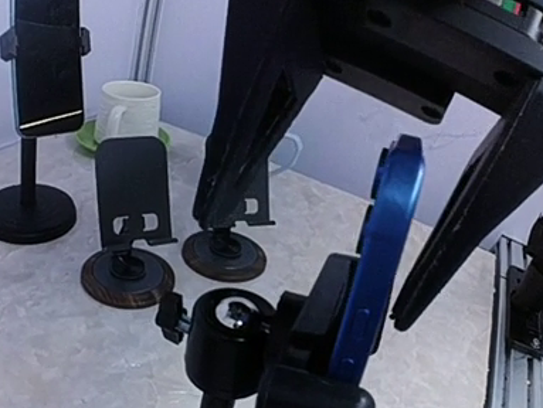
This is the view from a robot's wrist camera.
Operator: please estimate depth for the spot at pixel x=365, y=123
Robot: about 32.4 inches
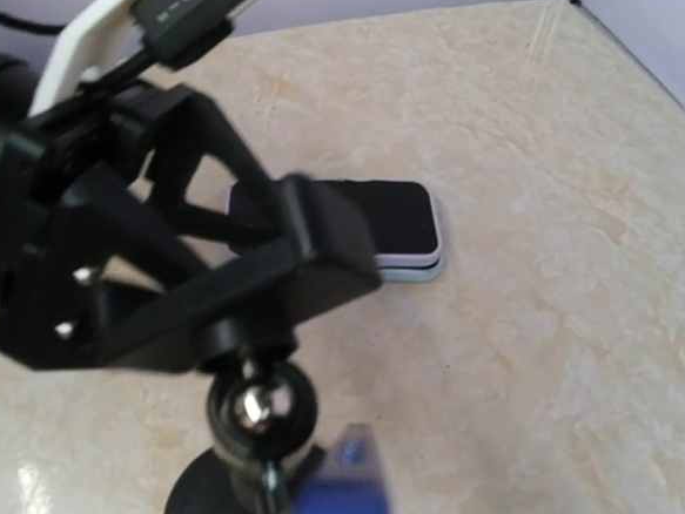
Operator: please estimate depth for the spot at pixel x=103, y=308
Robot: about 6.1 inches
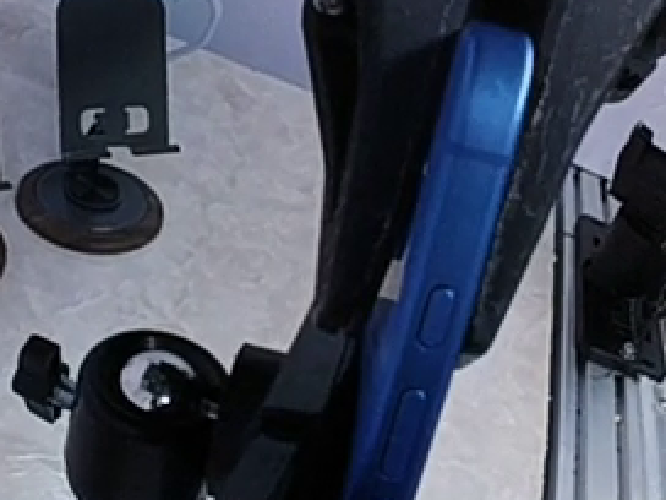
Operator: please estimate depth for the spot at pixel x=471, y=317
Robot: about 3.9 inches
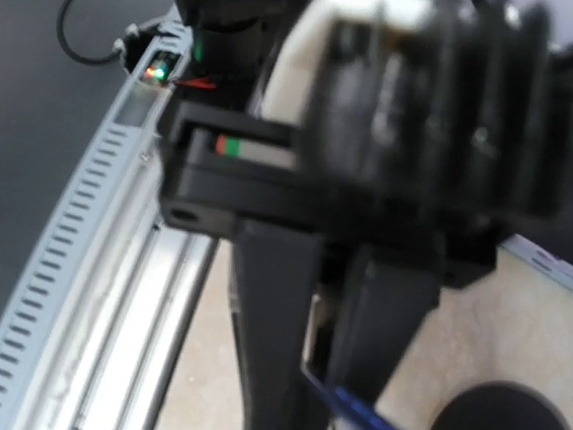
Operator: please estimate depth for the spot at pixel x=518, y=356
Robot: about 14.4 inches
